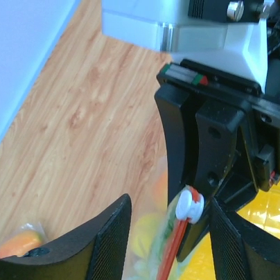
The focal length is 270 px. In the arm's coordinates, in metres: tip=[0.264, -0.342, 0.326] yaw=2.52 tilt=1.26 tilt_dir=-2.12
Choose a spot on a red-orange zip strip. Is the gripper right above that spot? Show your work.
Red-orange zip strip: pixel (165, 274)
Spot straight below the gripper: (176, 213)
Gap right in the picture ≈ -0.004 m
Gap up in the picture ≈ -0.035 m
Picture right, in the arm's axes = (cos(yaw), sin(yaw)) = (cos(2.52), sin(2.52)) = (-0.813, 0.582)
Picture up, in the arm's axes = (-sin(yaw), cos(yaw)) = (-0.582, -0.813)
Move = gap right · picture right + gap up · picture up = -0.004 · (-0.813, 0.582) + (-0.035) · (-0.582, -0.813) = (0.024, 0.026) m
New position = tip + move = (0.264, -0.342) + (0.024, 0.026) = (0.288, -0.316) m
Length of the move = √(0.024² + 0.026²) = 0.035 m
Lined up (within 0.02 m)? 0.035 ≥ 0.02, so no
